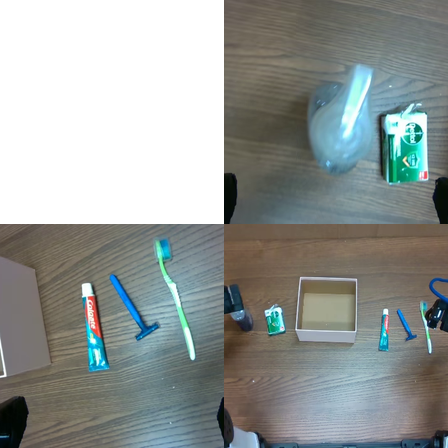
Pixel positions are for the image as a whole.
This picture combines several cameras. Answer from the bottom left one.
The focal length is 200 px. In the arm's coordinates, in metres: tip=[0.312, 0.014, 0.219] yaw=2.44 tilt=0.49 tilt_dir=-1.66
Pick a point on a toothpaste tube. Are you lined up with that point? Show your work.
Toothpaste tube: at (93, 326)
Going straight down, the gripper lands at: (163, 352)
Offset right in the picture ≈ -0.112 m
Offset up in the picture ≈ 0.041 m
Picture right, in the arm's axes = (cos(yaw), sin(yaw)) = (cos(2.44), sin(2.44)) = (-0.764, 0.645)
Picture up, in the arm's axes = (-sin(yaw), cos(yaw)) = (-0.645, -0.764)
Move = offset right · picture right + offset up · picture up = -0.112 · (-0.764, 0.645) + 0.041 · (-0.645, -0.764) = (0.059, -0.104) m
Goal = tip + move = (0.312, 0.014) + (0.059, -0.104) = (0.371, -0.090) m
Length of the move = √(0.059² + (-0.104)²) = 0.120 m
Lined up (within 0.02 m)? 0.120 ≥ 0.02, so no
